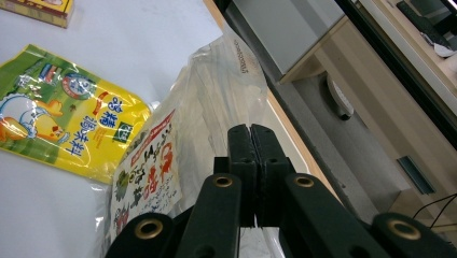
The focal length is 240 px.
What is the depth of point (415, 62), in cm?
107.0
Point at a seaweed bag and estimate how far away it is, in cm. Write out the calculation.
Pixel: (73, 118)
Opposite edges: (43, 162), (84, 70)
Size in the image = sqrt((84 - 43)^2 + (162 - 70)^2) = 101 px
Actual size ≈ 14.1 cm
Distance = focal length * actual size / size in the image = 240 * 14.1 / 101 = 33.5 cm
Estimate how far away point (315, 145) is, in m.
1.536
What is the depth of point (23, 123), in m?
0.275
